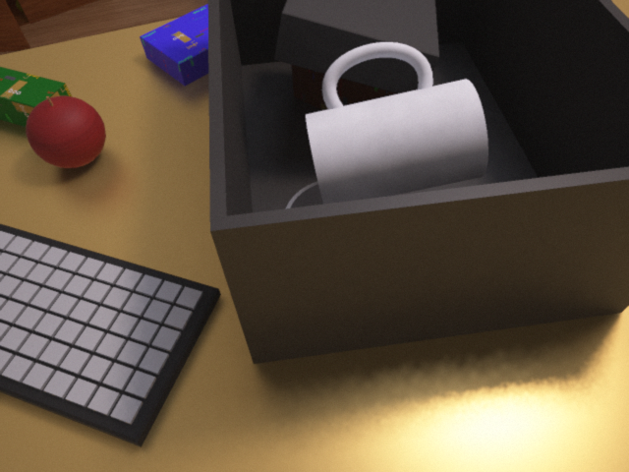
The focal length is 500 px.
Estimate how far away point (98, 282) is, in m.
0.42
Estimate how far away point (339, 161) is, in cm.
32.4
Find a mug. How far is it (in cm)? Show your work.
Pixel: (396, 134)
Edge pixels: (309, 134), (478, 100)
Size in the image = sqrt((478 - 309)^2 + (134 - 100)^2) = 172 px
True size: about 11.1 cm
Distance = focal length * true size / size in the image = 500 * 11.1 / 172 = 32.3 cm
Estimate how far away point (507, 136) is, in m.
0.53
